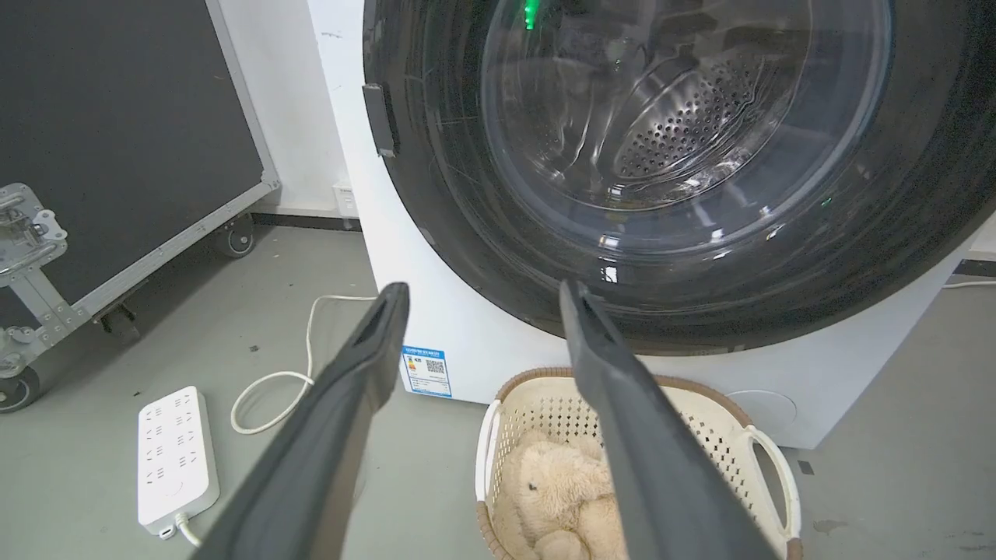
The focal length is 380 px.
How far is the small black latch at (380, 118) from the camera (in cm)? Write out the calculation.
Actual span ≈ 6.0 cm
Edges: (373, 84), (389, 156)
Span in pixels = √((389 - 373)² + (156 - 84)²) = 74 px
Depth = focal length × actual span / span in pixels = 380 × 6.0 / 74 = 30.8 cm
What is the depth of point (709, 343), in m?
0.38
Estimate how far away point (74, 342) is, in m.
0.82
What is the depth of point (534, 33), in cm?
32.2
